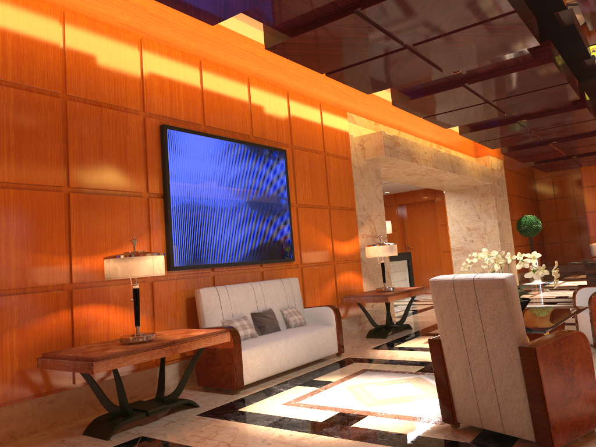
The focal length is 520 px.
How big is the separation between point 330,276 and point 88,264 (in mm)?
3717

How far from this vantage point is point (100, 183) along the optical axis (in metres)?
4.54

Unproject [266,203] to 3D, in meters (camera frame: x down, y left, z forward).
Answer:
(0.01, 0.38, 6.27)

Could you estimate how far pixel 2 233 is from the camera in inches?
151

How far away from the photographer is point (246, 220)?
5936 mm

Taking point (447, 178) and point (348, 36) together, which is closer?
point (348, 36)

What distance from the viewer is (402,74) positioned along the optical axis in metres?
6.27

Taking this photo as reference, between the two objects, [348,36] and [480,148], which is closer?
[348,36]

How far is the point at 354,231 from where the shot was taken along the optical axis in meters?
7.99

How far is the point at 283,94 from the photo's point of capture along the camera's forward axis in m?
6.94

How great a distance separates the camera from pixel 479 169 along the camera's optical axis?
498 inches

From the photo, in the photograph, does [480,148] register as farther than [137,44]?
Yes

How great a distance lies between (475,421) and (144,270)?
8.08 ft

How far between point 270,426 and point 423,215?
1342 centimetres

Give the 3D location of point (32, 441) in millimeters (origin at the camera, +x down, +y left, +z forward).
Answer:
(1702, 1891, 3679)

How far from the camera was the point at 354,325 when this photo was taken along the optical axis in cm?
770

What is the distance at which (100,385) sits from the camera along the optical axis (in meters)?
4.34

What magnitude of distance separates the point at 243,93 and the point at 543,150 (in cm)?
882

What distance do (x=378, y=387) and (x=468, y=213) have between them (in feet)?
33.5

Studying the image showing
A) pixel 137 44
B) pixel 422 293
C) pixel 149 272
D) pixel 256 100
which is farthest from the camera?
pixel 422 293

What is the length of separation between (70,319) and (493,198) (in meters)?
11.6

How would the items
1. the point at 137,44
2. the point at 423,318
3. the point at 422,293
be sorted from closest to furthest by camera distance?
the point at 137,44, the point at 422,293, the point at 423,318

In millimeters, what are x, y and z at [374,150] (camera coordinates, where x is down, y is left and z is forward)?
(-874, -1276, 8596)
